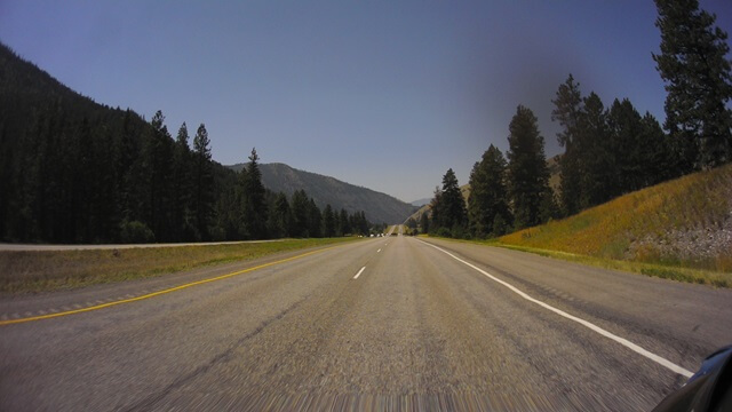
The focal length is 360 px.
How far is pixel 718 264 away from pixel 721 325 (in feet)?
37.5

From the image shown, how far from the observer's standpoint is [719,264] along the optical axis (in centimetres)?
1321

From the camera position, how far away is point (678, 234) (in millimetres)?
17031

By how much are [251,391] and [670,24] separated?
128 feet

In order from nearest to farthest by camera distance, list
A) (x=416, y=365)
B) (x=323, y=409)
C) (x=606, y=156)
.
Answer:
1. (x=323, y=409)
2. (x=416, y=365)
3. (x=606, y=156)

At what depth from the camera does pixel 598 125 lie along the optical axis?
4953 cm

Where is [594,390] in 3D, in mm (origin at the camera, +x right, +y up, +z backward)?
(1991, -1612, -3100)

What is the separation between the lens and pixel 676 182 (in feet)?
75.9

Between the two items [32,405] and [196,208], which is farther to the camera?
[196,208]

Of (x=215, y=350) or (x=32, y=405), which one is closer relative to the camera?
(x=32, y=405)

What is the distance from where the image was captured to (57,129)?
60.9 metres

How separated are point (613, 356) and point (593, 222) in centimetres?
2672

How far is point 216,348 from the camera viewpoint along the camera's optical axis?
14.3ft

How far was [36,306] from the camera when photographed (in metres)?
7.26

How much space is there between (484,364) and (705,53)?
3688 centimetres

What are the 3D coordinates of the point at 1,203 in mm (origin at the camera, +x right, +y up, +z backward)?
(-50404, 396, -49156)

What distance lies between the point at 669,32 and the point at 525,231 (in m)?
19.9

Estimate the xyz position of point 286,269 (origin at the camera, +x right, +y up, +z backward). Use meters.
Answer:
(-3.13, -2.50, -13.98)

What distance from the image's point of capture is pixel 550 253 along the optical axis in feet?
70.2

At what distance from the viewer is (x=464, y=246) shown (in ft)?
103

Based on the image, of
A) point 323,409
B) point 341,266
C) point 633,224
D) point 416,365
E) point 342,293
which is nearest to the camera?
point 323,409

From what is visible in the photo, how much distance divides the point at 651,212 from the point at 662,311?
18.6 m

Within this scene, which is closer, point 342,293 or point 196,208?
point 342,293
